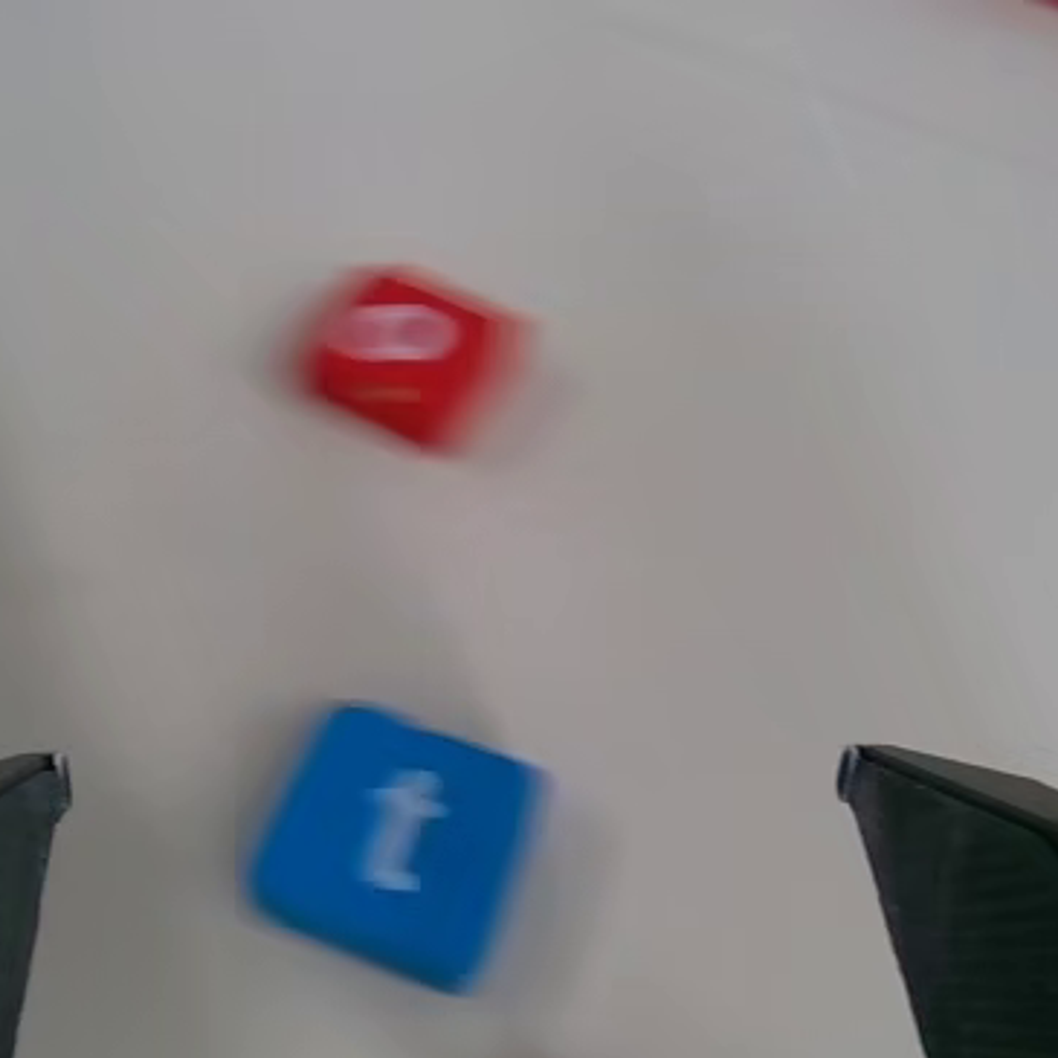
What's the blue block @ (392,853)'s width?
1.2 in
Along the viewing direction, how far away is the blue block @ (392,853)?
5.6 in
